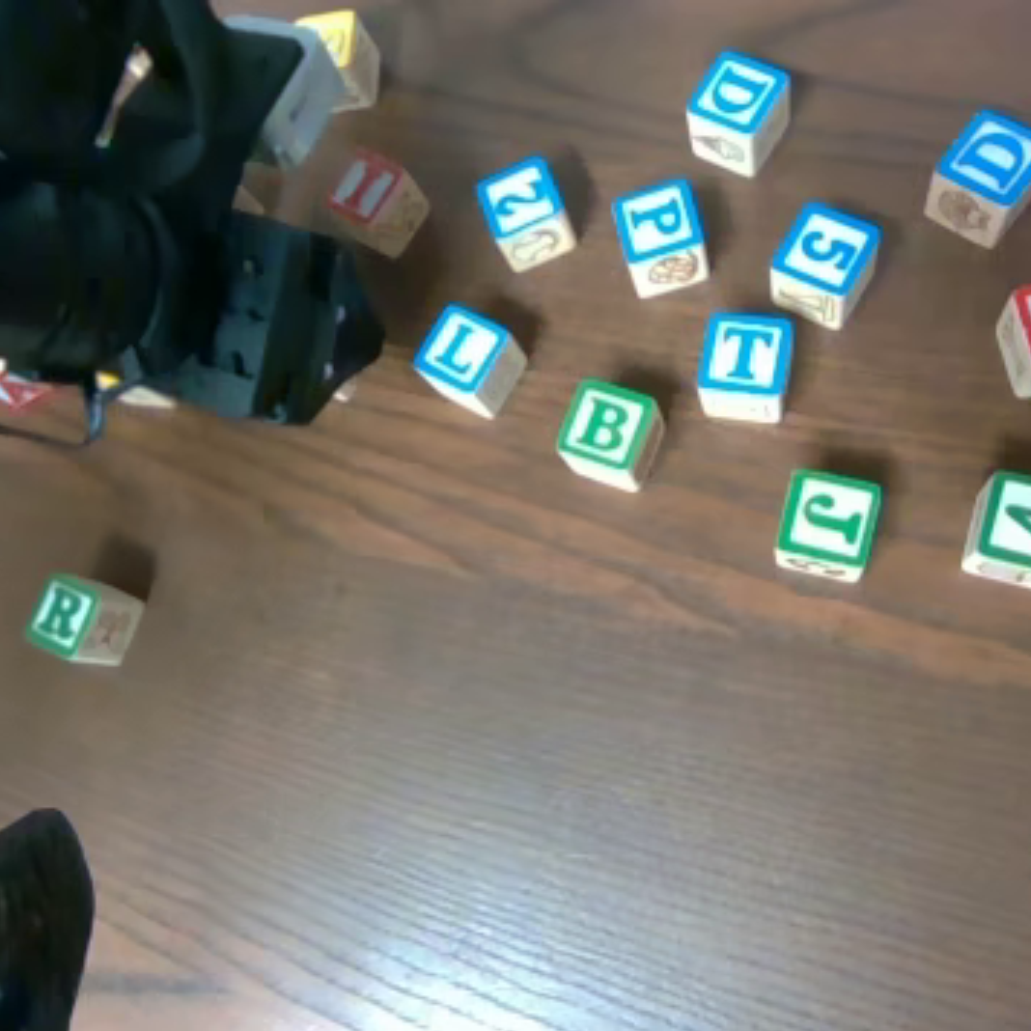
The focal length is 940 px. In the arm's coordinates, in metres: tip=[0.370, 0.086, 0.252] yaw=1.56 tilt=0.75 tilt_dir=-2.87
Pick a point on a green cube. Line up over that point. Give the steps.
Green cube: at (1026, 534)
Spot straight below the gripper: (711, 812)
Error right in the picture ≈ 0.106 m
Error up in the picture ≈ 0.087 m
Picture right, in the arm's axes = (cos(yaw), sin(yaw)) = (cos(1.56), sin(1.56)) = (0.011, 1.000)
Picture up, in the arm's axes = (-sin(yaw), cos(yaw)) = (-1.000, 0.011)
Move = error right × picture right + error up × picture up = 0.106 × (0.011, 1.000) + 0.087 × (-1.000, 0.011) = (-0.086, 0.107) m
Goal = tip + move = (0.370, 0.086) + (-0.086, 0.107) = (0.284, 0.193) m
Distance to move = √((-0.086)² + 0.107²) = 0.137 m
Lined up already (within 0.02 m)? 0.137 ≥ 0.02, so no
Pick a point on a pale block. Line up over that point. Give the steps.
Pale block: at (737, 111)
Spot straight below the gripper: (711, 812)
Error right in the picture ≈ 0.023 m
Error up in the picture ≈ 0.258 m
Picture right, in the arm's axes = (cos(yaw), sin(yaw)) = (cos(1.56), sin(1.56)) = (0.011, 1.000)
Picture up, in the arm's axes = (-sin(yaw), cos(yaw)) = (-1.000, 0.011)
Move = error right × picture right + error up × picture up = 0.023 × (0.011, 1.000) + 0.258 × (-1.000, 0.011) = (-0.258, 0.026) m
Goal = tip + move = (0.370, 0.086) + (-0.258, 0.026) = (0.112, 0.112) m
Distance to move = √((-0.258)² + 0.026²) = 0.259 m
Lined up already (within 0.02 m)? 0.259 ≥ 0.02, so no
